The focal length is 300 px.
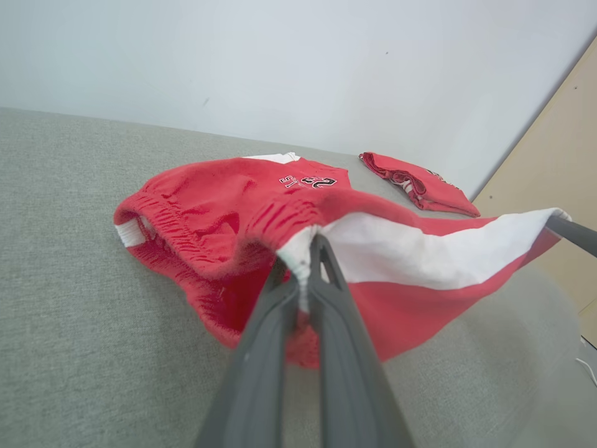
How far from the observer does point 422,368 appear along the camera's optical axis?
0.789ft

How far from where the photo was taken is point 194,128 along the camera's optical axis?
601 millimetres

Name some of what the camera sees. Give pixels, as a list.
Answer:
- floor (566, 405)

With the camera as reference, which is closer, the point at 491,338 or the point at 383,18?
the point at 491,338

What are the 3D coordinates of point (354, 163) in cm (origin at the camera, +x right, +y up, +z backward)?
(10.3, 11.1, -56.4)

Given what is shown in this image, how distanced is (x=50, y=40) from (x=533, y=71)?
1.289 metres

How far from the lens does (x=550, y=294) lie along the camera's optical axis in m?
0.457

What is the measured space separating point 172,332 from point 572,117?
1382 mm

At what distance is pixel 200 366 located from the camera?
6.77 inches

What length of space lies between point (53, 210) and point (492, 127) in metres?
1.262

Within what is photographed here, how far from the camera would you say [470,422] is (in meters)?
0.221

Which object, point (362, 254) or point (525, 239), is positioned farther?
point (525, 239)

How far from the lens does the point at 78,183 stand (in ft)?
0.800

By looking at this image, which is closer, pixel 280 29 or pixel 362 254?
pixel 362 254

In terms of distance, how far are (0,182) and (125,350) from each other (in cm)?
17.0

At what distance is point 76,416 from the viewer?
13.4cm

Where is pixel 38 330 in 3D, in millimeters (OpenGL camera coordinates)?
(-139, -57, -153)

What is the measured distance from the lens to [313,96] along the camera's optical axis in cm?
68.5
